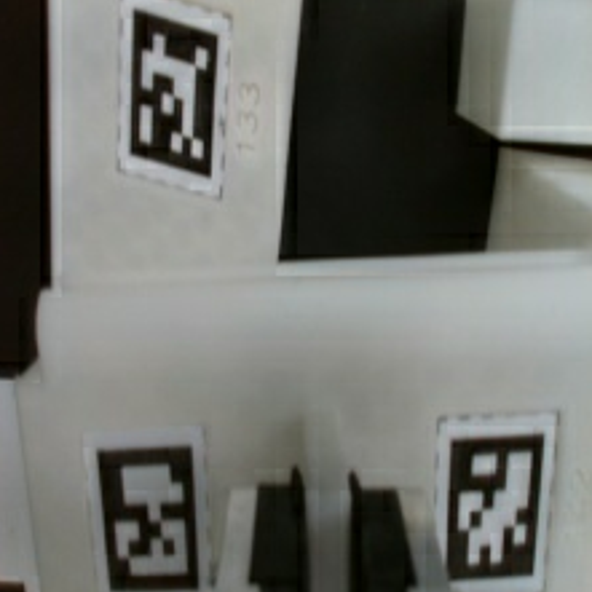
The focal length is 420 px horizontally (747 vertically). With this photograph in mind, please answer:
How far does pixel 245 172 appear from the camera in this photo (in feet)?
0.354

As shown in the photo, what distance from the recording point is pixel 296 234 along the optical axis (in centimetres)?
14.4

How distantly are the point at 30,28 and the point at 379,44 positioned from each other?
0.348 ft

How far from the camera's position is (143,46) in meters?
0.102

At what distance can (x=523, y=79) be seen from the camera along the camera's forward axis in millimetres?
105

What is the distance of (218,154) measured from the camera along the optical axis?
0.107m

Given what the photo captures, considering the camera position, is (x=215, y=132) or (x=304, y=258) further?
(x=304, y=258)

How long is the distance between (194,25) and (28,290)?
86 millimetres

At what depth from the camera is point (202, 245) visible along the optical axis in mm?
111

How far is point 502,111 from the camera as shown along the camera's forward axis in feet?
0.352

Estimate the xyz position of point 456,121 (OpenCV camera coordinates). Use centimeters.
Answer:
(5.2, -3.2, 13.8)

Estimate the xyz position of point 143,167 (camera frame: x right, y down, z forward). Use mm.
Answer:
(-38, -18, 107)

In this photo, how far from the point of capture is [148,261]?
0.111 meters

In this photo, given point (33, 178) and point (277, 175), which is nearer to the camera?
point (277, 175)

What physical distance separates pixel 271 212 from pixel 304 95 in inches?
1.42

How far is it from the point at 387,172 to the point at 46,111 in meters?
0.108

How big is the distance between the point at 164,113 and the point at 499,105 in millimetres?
84

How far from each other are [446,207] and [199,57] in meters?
0.086

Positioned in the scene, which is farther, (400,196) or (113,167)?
(400,196)

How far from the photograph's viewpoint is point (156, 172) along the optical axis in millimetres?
108

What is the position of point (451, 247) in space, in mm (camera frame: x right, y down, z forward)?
(54, -9, 146)
